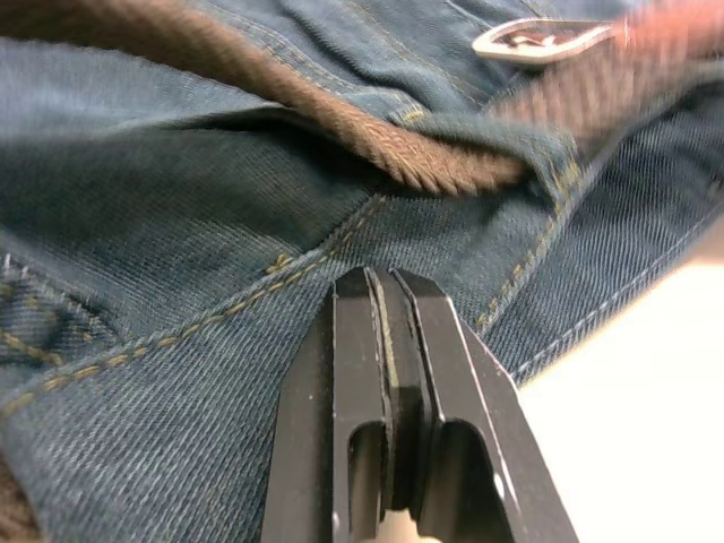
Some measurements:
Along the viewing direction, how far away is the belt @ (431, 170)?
10.9 centimeters
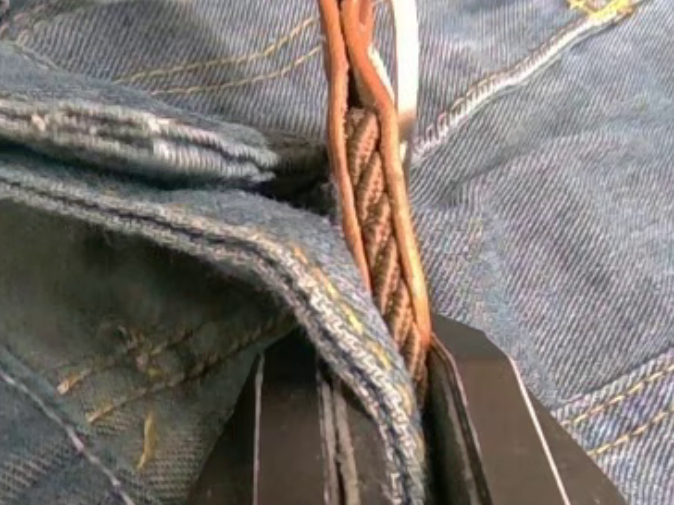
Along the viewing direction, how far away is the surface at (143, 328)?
9.3 centimeters
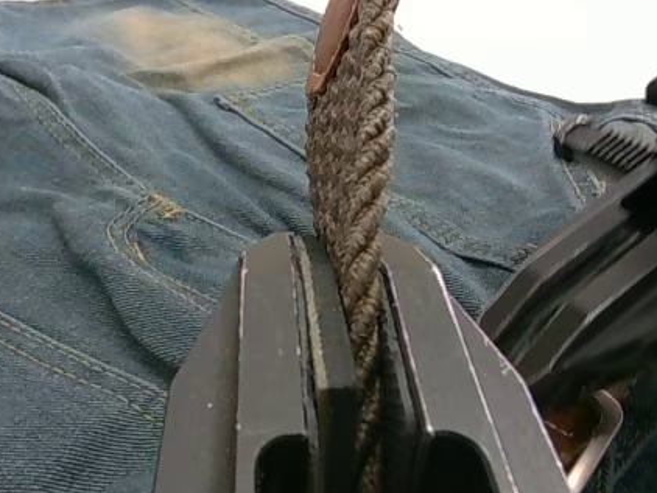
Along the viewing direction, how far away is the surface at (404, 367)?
6.4 centimeters
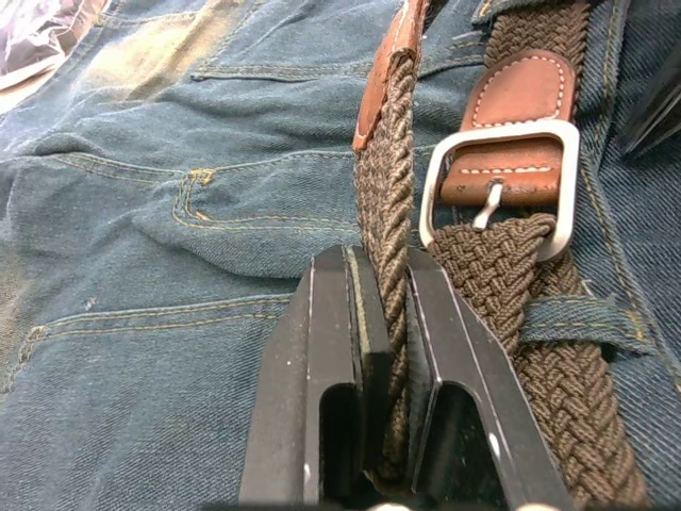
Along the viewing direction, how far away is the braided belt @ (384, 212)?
7.7 centimeters
